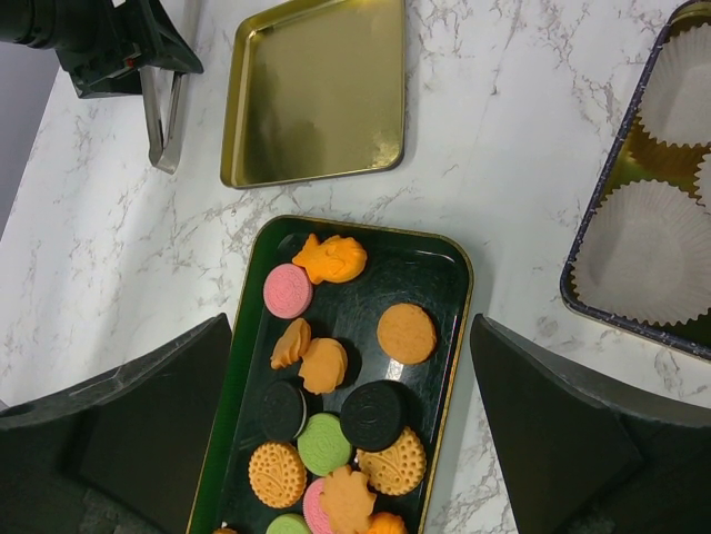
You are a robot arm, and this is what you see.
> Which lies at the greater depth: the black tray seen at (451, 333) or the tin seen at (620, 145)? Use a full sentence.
Between the black tray seen at (451, 333) and the tin seen at (620, 145), the one lying at greater depth is the black tray.
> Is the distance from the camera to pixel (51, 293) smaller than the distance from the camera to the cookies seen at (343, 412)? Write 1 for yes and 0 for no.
0
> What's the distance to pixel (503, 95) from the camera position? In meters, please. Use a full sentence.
From the lens, pixel (503, 95) is about 0.311 m away.
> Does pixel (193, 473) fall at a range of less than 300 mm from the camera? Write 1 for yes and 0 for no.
1
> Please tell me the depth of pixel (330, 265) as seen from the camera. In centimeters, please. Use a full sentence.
Seen from the camera, pixel (330, 265) lies at a depth of 32.7 cm.
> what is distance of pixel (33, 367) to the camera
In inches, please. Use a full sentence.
The distance between the lens and pixel (33, 367) is 19.8 in.
